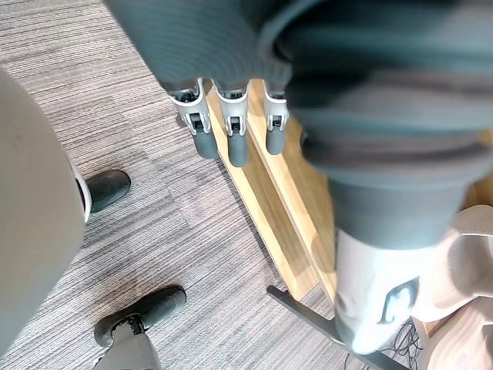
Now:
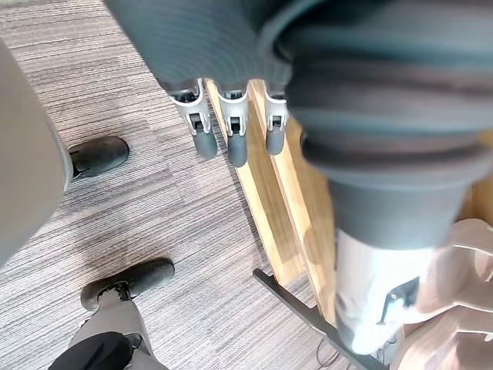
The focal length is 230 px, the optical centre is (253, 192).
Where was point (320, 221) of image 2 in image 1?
[327, 231]
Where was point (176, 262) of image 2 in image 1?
[187, 288]
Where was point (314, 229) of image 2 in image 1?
[321, 237]
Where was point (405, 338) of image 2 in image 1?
[429, 338]
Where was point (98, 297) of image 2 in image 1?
[112, 332]
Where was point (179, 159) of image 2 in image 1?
[179, 184]
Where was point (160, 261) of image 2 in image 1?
[171, 289]
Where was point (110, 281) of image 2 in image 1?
[122, 315]
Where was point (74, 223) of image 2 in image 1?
[82, 260]
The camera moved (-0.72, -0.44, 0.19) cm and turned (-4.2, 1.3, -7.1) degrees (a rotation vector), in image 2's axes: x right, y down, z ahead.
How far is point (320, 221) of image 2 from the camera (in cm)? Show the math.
In image 1: (327, 231)
Lens distortion: small
With the camera's turn undone = (327, 231) rotated by (4.2, -1.3, 7.1) degrees = (316, 222)
Parallax in x = 316 - 320 = -4 px, too small to triangulate
Estimated depth ~ 38.8 cm
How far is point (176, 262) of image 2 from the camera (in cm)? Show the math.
In image 1: (187, 288)
Lens distortion: small
With the camera's turn undone = (187, 288) rotated by (4.2, -1.3, 7.1) degrees = (173, 260)
Parallax in x = 173 - 176 = -3 px, too small to triangulate
Estimated depth ~ 56.1 cm
